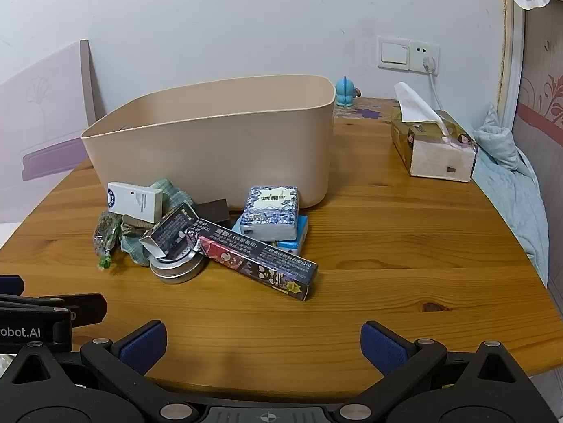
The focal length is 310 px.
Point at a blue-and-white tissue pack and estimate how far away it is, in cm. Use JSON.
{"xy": [270, 210], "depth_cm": 26.3}
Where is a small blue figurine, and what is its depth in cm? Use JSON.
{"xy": [345, 93], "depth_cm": 61.1}
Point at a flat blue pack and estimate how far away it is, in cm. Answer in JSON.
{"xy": [291, 237], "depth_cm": 25.9}
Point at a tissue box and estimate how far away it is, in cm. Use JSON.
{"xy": [433, 149], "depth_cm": 34.0}
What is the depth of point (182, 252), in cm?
26.4
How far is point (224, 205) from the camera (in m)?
0.30
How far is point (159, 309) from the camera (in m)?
0.25
